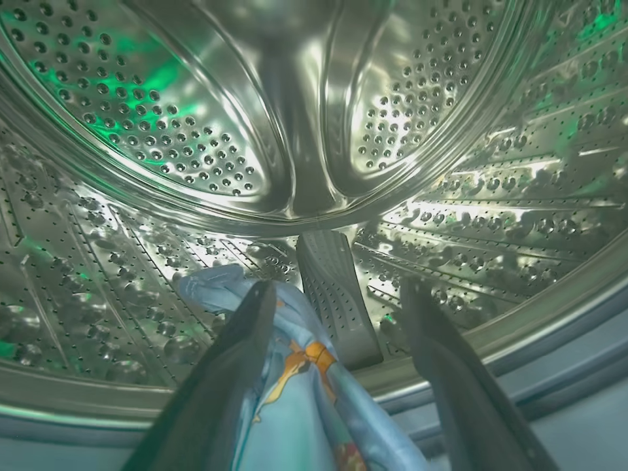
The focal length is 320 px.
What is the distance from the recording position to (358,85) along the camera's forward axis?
0.31 metres

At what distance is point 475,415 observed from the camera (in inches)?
2.30

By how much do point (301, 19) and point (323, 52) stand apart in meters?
0.03

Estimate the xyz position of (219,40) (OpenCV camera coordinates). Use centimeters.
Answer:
(-7.6, -15.8, 27.6)

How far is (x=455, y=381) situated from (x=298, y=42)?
289 millimetres

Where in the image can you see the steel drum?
(190, 131)

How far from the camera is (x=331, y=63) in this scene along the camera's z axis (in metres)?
0.29

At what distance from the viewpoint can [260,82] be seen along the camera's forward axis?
29.7cm

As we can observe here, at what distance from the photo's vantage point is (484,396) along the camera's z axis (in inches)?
2.38

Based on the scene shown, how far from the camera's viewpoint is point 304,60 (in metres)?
0.29

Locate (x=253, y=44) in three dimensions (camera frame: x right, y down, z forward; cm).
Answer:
(-4.9, -15.6, 27.6)

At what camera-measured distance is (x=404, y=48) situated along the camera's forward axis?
0.29 metres

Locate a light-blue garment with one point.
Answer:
[294, 405]

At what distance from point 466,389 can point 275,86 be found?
11.62 inches

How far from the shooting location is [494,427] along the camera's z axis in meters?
0.06
